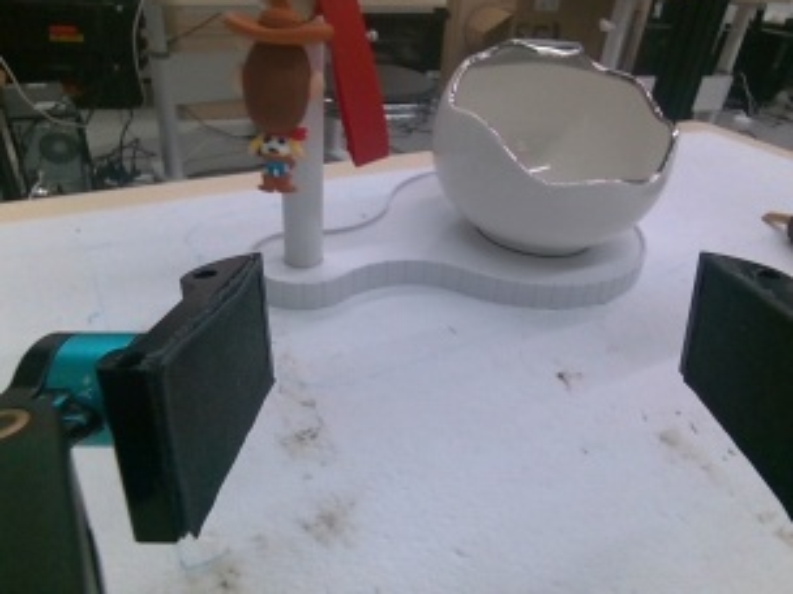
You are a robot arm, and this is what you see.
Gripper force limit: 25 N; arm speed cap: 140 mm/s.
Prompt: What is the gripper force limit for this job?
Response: The gripper force limit is 25 N.

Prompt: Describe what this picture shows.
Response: A robot gripper faces a white stand on a smudged white tabletop, with a bowl and a post with small hanging figures on it, and a cluttered room behind.

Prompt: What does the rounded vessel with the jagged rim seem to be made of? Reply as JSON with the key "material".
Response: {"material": "glazed ceramic"}

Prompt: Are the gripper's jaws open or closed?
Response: The gripper's jaws are open.

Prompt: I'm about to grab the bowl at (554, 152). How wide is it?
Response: 127 mm.

